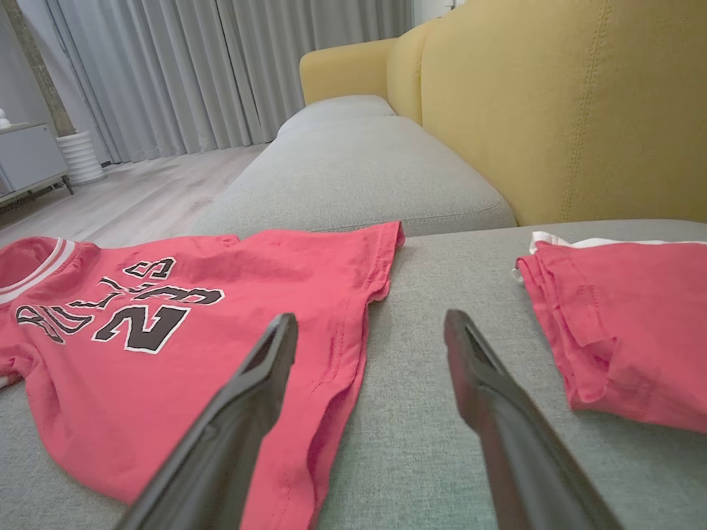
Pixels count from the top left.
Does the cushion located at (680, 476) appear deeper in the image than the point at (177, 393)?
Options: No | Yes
No
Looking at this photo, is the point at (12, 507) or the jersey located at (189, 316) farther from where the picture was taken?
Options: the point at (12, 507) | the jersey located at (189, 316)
the jersey located at (189, 316)
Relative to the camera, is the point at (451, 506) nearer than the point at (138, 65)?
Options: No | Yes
Yes
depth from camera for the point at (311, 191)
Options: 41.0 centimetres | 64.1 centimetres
64.1 centimetres
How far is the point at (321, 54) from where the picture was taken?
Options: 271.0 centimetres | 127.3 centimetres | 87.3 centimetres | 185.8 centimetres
271.0 centimetres
